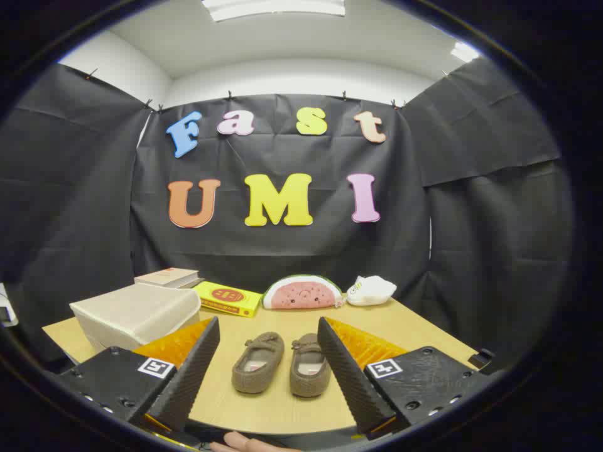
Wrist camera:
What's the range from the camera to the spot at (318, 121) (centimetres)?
110.4
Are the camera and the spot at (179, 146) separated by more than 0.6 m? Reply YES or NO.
YES.
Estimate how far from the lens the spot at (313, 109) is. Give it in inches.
43.6
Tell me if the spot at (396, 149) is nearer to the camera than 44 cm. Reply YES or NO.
NO.
